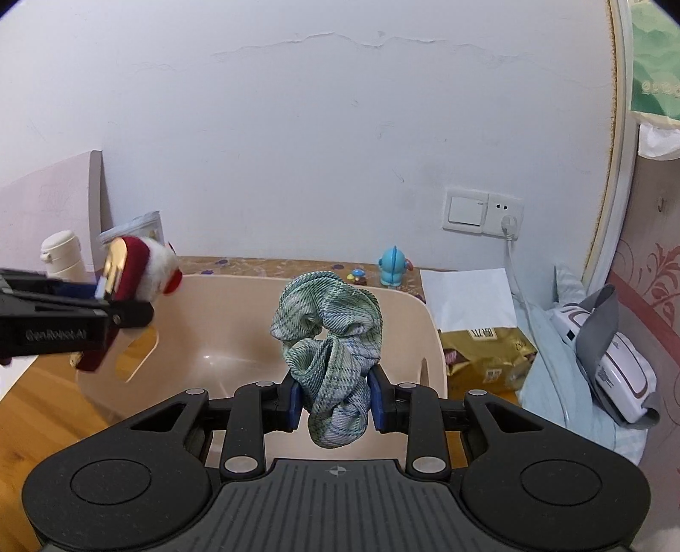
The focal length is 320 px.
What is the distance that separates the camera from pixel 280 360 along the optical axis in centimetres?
37.6

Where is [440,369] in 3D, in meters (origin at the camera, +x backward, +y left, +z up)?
(-0.221, -0.075, -0.069)

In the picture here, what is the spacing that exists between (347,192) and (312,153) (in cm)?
10.0

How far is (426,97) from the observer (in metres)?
0.501

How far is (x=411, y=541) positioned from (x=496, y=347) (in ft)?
1.095

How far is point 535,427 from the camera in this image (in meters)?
0.065

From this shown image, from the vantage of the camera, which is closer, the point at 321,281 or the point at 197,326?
the point at 321,281

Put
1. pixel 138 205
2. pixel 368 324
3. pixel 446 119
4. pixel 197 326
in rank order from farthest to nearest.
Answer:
pixel 138 205
pixel 446 119
pixel 197 326
pixel 368 324

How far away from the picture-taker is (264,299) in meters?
0.346

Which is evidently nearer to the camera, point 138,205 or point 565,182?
point 565,182

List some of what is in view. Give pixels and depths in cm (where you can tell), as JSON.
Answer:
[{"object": "clip", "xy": [127, 272], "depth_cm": 17.4}, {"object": "wooden table", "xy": [37, 400]}, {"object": "green plaid scrunchie", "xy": [332, 323], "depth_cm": 12.9}, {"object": "blue figurine", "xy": [393, 261], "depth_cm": 54.7}, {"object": "gold packet", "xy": [485, 357], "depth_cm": 30.9}]

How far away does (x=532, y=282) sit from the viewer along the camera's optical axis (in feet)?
2.114

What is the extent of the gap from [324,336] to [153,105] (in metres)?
0.683

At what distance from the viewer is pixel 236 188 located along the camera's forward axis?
61.0 cm

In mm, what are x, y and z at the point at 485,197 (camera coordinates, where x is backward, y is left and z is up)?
(-570, -286, 159)

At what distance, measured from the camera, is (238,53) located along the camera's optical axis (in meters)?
0.480

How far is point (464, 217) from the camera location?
1.949 feet

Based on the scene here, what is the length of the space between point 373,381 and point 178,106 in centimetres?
66.9
